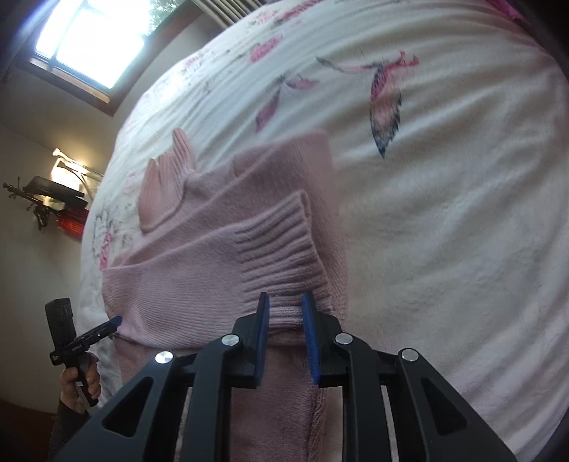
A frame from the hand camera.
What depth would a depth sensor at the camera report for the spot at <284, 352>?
14.6 cm.
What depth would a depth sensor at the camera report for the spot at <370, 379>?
5.9 cm.
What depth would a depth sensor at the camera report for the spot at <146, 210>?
33.4 cm.
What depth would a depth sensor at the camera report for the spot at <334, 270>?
14.0 cm.
